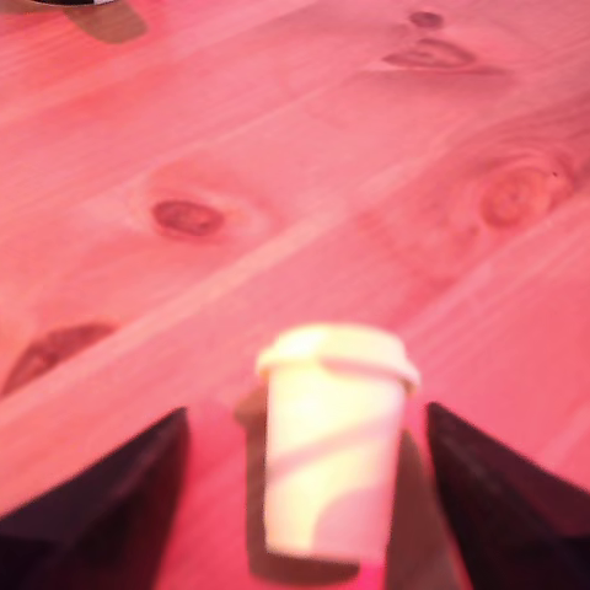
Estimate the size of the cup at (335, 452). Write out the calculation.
Actual span ≈ 4.4 cm
Edge pixels: (331, 560), (340, 323)
Span in pixels = √((340 − 331)² + (560 − 323)²) = 237 px
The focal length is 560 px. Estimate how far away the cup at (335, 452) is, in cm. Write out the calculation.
Distance from the camera = focal length × actual span ÷ span in pixels = 560 × 4.4 ÷ 237 = 10.4 cm
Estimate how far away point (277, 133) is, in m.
0.198
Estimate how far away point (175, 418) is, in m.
0.124
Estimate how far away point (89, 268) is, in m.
0.161
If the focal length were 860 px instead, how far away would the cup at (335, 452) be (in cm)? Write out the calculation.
Distance from the camera = focal length × actual span ÷ span in pixels = 860 × 4.4 ÷ 237 = 16.0 cm
